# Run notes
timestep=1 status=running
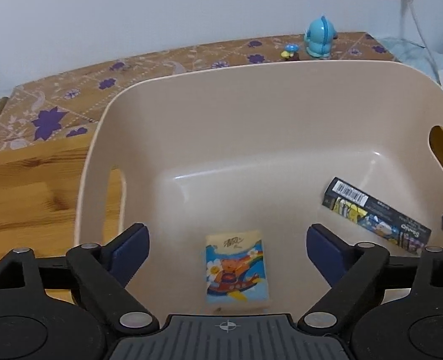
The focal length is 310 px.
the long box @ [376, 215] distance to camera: 26 cm
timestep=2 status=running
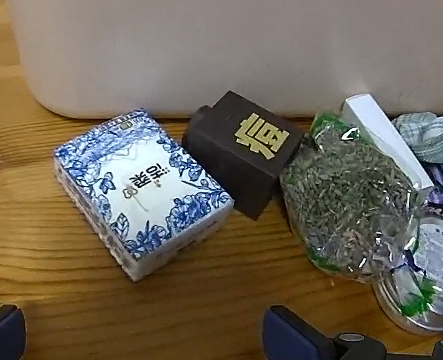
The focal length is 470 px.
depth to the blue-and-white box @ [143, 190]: 17 cm
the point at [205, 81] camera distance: 20 cm
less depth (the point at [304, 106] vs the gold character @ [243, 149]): the gold character @ [243, 149]
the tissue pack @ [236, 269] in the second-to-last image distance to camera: 24 cm
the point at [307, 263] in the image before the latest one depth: 26 cm
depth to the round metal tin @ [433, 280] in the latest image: 17 cm
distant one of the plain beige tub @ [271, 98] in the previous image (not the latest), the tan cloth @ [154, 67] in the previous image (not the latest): the tan cloth
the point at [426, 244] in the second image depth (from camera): 18 cm
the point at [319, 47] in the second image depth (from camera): 19 cm
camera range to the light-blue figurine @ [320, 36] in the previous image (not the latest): 45 cm
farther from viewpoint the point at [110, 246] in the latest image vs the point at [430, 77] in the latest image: the point at [430, 77] in the latest image
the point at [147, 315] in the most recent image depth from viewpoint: 17 cm
